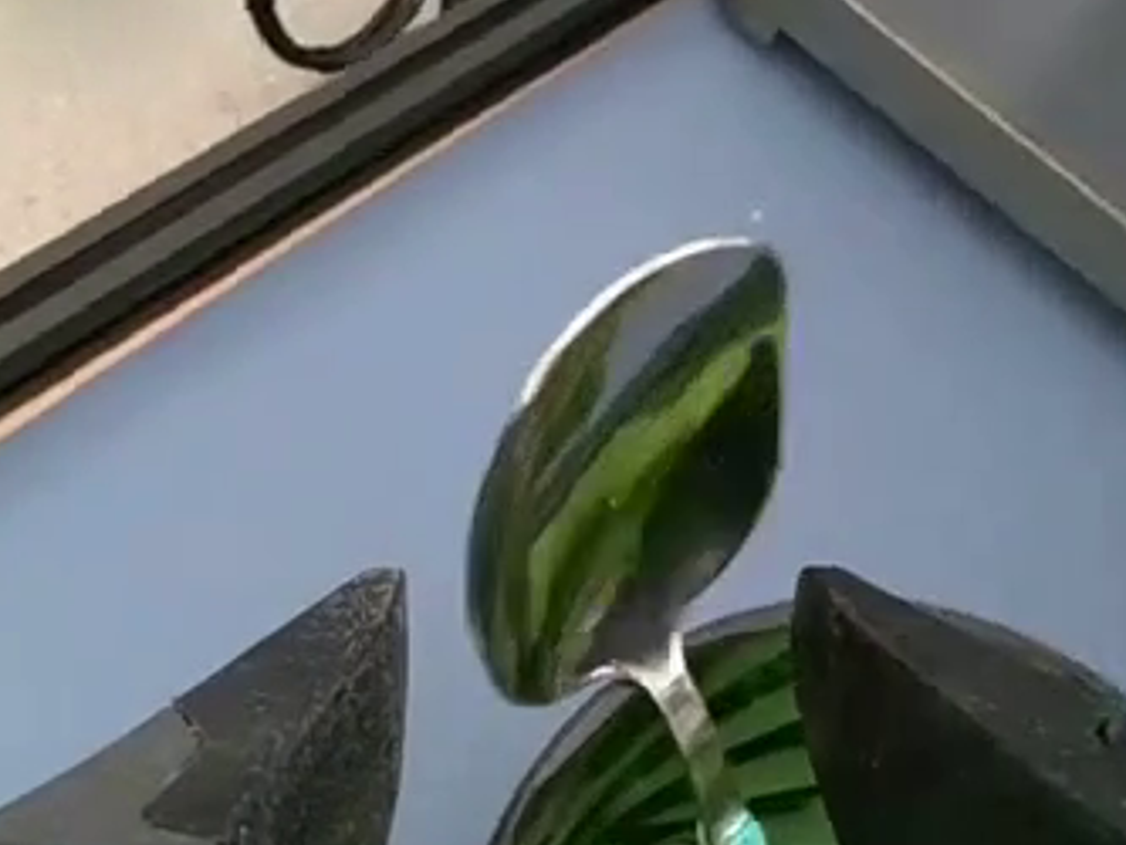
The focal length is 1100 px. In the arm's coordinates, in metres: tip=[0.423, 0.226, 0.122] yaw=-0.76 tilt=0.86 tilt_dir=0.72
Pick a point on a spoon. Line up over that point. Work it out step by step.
Spoon: at (630, 478)
Spot straight below the gripper: (499, 841)
Gap right in the picture ≈ 0.000 m
Gap up in the picture ≈ 0.014 m
Picture right, in the arm's axes = (cos(yaw), sin(yaw)) = (cos(-0.76), sin(-0.76)) = (0.725, -0.689)
Picture up, in the arm's axes = (-sin(yaw), cos(yaw)) = (0.689, 0.725)
Move = gap right × picture right + gap up × picture up = 0.000 × (0.725, -0.689) + 0.014 × (0.689, 0.725) = (0.010, 0.010) m
Target = tip + move = (0.423, 0.226) + (0.010, 0.010) = (0.433, 0.236) m
Length of the move = √(0.010² + 0.010²) = 0.014 m
Lined up before the move (within 0.02 m)? 0.014 < 0.02, so yes
